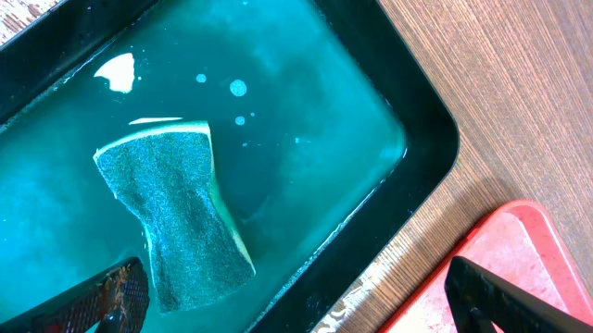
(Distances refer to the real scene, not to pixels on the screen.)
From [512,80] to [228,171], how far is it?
0.25m

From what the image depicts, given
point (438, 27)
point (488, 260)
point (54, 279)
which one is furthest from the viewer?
point (488, 260)

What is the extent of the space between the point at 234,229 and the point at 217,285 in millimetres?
30

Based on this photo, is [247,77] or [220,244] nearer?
[220,244]

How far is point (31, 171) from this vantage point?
147mm

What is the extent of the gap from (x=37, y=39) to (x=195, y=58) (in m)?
0.07

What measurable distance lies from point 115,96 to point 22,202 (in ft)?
0.22

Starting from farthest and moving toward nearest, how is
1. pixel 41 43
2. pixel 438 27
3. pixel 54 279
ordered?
pixel 438 27 > pixel 54 279 > pixel 41 43

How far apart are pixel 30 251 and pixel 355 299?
20.0 cm

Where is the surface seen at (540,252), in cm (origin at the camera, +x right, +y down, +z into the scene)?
(22.7, 8.0, 27.8)

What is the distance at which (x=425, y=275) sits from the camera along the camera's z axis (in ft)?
0.80

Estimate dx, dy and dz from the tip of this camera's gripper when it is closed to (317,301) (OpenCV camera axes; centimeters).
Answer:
(1.2, 4.3, 7.8)

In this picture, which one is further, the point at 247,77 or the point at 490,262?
the point at 490,262

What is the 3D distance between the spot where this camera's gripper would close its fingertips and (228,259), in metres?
0.07

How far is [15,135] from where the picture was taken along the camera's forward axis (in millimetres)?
143

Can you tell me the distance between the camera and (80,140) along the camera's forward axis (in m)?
0.15

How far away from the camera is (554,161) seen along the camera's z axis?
11.06 inches

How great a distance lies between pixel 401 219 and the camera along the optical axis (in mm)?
177

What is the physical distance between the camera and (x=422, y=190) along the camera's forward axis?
0.602 feet

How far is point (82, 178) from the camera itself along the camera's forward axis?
15.5 cm

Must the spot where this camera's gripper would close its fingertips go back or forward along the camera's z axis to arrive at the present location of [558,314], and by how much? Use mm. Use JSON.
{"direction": "back", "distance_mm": 34}

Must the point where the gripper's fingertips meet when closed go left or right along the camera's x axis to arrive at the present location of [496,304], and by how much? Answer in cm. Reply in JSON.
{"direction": "right", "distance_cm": 4.9}

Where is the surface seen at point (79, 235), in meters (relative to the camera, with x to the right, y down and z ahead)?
(-0.115, 0.036, 0.157)

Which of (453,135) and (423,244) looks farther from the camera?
(423,244)

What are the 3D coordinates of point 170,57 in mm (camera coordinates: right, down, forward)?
(-69, -60, 162)

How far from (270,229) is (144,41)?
0.13m

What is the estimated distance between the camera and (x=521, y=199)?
24.6 centimetres
